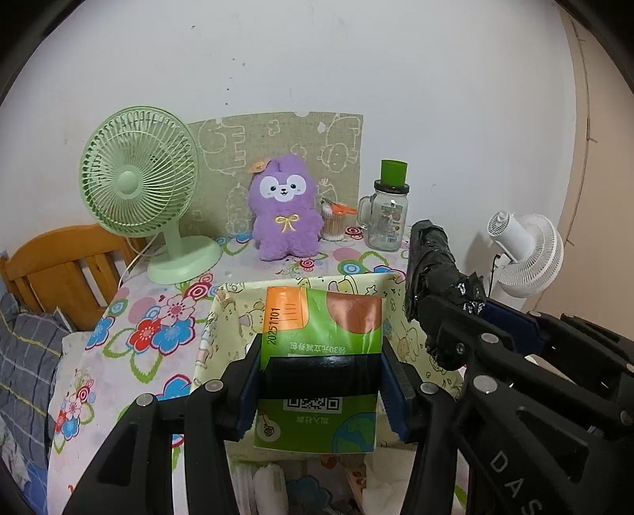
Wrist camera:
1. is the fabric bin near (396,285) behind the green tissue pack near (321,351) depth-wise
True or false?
True
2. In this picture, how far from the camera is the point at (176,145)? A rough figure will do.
About 10 in from the camera.
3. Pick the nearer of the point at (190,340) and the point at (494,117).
The point at (190,340), it seems.
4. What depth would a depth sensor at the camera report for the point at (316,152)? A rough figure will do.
The depth is 20 in.
